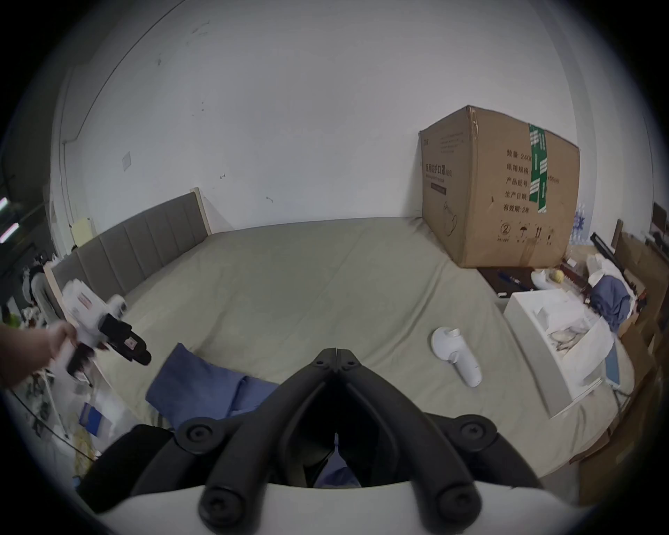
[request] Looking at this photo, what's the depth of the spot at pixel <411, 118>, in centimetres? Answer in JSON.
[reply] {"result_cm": 80.9}
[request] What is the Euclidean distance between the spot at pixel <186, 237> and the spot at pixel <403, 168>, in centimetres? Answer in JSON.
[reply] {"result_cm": 142.4}
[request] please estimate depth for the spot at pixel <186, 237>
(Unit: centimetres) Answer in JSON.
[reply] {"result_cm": 108.7}
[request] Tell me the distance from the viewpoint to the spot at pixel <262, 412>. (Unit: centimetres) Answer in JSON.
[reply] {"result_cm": 5.5}
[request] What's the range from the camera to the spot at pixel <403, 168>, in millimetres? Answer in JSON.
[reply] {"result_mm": 957}
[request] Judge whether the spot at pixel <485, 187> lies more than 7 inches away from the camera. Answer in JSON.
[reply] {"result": true}
